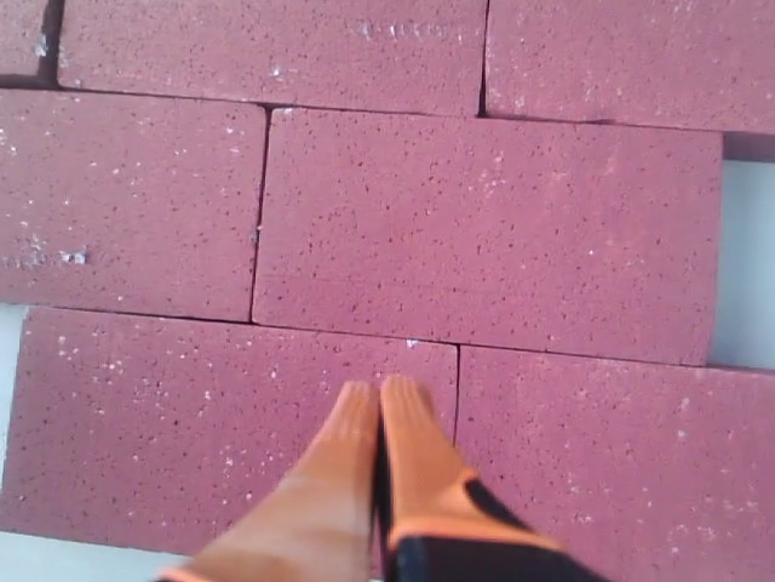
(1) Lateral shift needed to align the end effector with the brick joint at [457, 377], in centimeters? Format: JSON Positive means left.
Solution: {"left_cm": -3.9}
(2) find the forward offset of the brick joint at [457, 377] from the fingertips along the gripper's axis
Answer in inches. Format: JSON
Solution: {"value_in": 6.6}
